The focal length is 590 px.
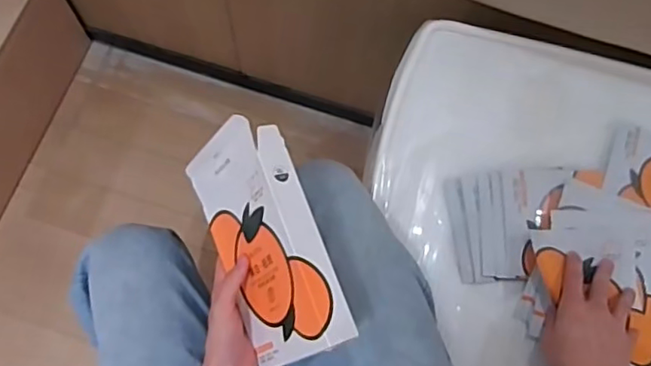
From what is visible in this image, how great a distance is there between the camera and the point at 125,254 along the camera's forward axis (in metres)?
0.660

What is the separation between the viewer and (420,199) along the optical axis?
2.379ft

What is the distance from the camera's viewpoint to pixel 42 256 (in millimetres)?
1196

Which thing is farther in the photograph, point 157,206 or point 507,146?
point 157,206

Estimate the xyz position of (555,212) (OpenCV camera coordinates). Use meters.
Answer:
(0.269, 0.035, 0.690)

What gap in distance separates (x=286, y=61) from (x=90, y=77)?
0.467 meters

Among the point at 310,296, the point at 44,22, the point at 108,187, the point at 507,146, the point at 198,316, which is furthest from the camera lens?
the point at 108,187

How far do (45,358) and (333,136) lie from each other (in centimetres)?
74.1

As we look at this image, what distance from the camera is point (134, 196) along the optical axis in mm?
1251

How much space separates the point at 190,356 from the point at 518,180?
1.405 feet

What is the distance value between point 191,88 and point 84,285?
2.202ft

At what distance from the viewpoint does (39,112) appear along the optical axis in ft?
4.016

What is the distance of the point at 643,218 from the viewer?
698mm

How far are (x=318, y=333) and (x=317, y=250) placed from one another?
0.246ft

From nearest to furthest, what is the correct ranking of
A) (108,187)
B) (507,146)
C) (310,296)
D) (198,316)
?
(310,296) → (198,316) → (507,146) → (108,187)

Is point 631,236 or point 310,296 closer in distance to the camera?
point 310,296

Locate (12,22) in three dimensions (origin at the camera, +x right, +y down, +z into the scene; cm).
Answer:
(-56.9, -29.1, 105.4)

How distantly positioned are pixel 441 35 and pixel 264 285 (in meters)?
0.430

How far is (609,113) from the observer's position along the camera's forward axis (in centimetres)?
76.3

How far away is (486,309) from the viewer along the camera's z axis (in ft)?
2.256

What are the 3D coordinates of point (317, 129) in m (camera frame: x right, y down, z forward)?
(-0.018, -0.118, 1.304)

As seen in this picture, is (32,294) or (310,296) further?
(32,294)

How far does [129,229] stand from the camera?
688mm
